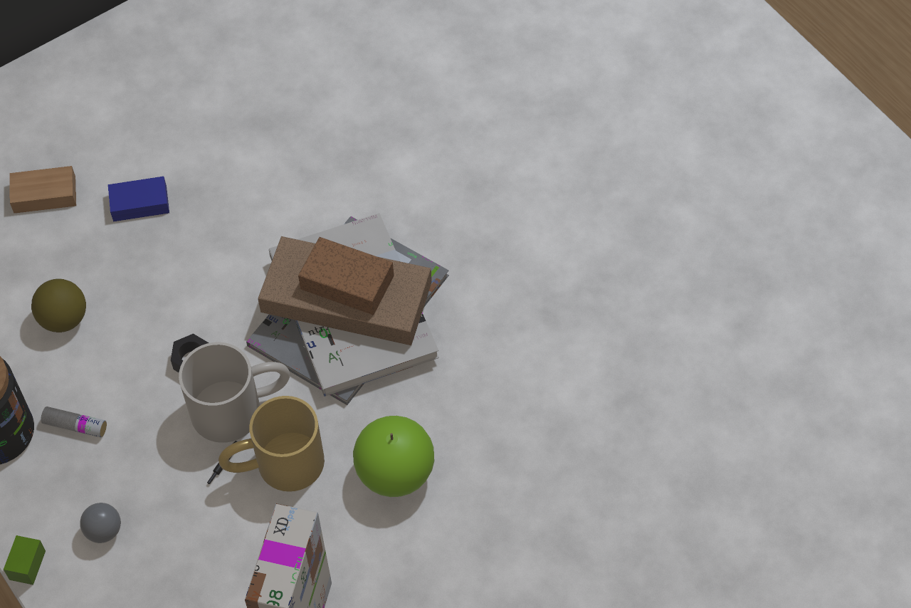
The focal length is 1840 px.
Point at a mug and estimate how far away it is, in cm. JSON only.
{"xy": [224, 389], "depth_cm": 191.8}
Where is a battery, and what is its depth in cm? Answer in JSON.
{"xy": [73, 421], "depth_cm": 188.6}
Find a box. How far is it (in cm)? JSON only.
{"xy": [346, 275], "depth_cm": 189.3}
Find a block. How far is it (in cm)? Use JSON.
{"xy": [43, 189], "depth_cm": 203.5}
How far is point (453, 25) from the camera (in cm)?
217.2
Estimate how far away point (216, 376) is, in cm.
191.3
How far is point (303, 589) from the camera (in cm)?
167.1
